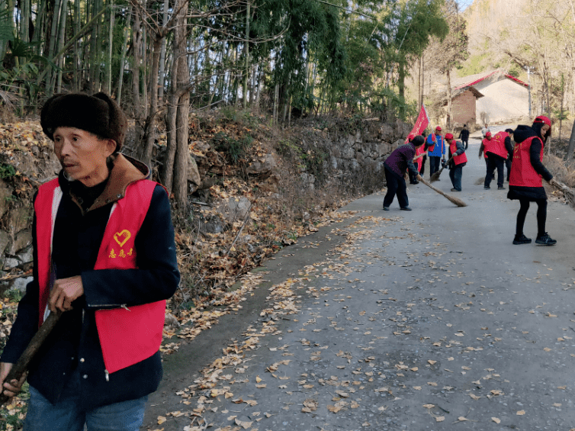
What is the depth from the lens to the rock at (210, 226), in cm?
800.0
